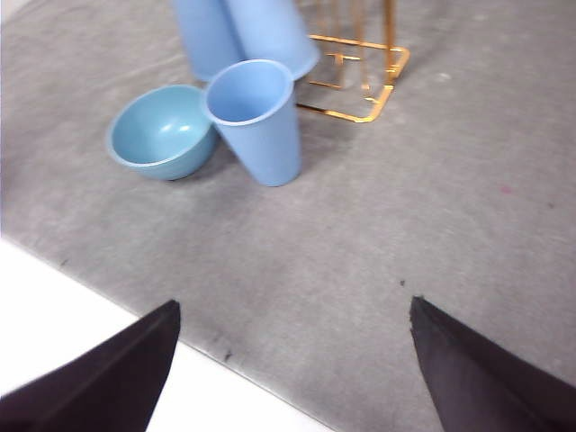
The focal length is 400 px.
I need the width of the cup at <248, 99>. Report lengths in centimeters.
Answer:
7.3 centimeters.
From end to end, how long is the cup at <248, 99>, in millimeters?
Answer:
118 millimeters.
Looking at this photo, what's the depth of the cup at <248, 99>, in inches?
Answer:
15.6 inches.
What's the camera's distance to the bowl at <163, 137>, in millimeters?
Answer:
489 millimeters.
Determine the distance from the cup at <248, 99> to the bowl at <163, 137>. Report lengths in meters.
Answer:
0.148 meters.
